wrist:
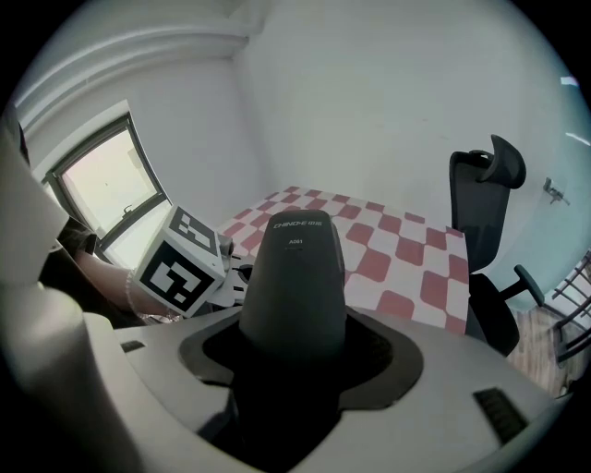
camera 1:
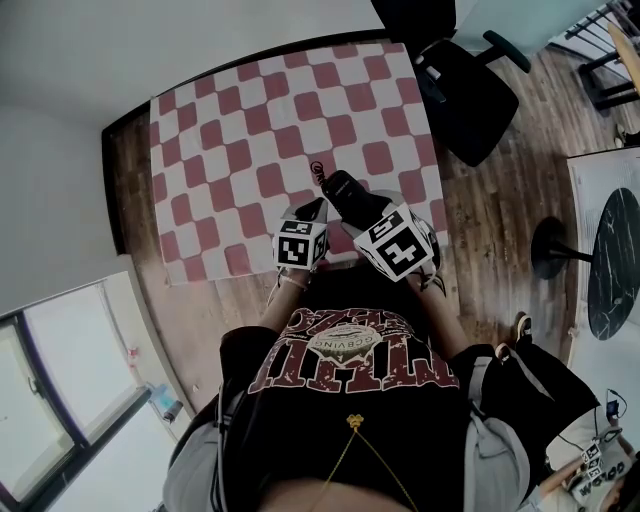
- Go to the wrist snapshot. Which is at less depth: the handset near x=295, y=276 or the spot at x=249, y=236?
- The handset near x=295, y=276
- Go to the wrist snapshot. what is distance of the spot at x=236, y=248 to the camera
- About 42.2 centimetres
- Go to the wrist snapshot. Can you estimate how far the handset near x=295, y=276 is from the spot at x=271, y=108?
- About 144.8 centimetres
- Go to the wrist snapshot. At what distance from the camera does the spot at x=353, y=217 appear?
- About 43.5 centimetres
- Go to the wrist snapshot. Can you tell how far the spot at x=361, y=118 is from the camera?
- About 66.8 centimetres
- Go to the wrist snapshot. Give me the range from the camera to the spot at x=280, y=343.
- About 6.4 centimetres
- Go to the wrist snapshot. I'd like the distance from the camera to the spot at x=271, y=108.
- About 94.9 centimetres
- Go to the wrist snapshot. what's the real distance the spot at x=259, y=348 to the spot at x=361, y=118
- About 108.5 centimetres
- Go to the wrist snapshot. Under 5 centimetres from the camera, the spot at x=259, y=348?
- No
